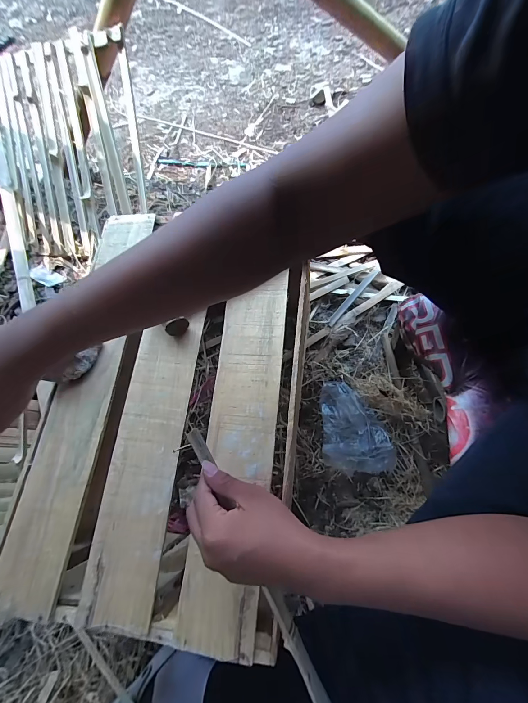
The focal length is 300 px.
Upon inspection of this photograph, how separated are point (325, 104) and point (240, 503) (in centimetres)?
132.7

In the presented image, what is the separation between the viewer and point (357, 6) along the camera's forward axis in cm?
63.3

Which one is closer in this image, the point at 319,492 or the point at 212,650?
the point at 212,650

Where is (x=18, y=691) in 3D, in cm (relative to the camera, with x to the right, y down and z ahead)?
(-45.8, 63.5, 56.8)

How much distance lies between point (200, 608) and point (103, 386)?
306 mm

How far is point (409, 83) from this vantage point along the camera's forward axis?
17.5 centimetres

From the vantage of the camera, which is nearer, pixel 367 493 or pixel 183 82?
pixel 367 493

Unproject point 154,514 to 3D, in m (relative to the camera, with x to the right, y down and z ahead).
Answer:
(-0.136, 0.203, 0.379)

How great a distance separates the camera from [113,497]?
15.23 inches

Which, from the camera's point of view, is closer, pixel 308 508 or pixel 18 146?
pixel 308 508

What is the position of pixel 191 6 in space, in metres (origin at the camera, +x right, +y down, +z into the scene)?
(-0.330, -1.578, 1.389)

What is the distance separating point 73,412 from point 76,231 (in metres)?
0.778

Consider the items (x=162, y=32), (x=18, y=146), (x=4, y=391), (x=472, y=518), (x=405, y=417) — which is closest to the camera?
(x=4, y=391)

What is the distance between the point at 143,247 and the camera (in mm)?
253

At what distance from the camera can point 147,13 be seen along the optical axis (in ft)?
4.579

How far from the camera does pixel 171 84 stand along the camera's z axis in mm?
1197

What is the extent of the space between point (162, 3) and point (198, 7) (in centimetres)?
21.2

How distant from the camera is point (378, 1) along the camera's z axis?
48.84 inches

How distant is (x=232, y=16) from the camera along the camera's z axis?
1313mm

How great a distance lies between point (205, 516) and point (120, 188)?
2.992ft

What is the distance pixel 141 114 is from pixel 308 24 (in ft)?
2.629

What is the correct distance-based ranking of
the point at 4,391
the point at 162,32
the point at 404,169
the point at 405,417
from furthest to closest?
the point at 162,32 → the point at 405,417 → the point at 4,391 → the point at 404,169

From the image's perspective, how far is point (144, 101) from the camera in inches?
46.21
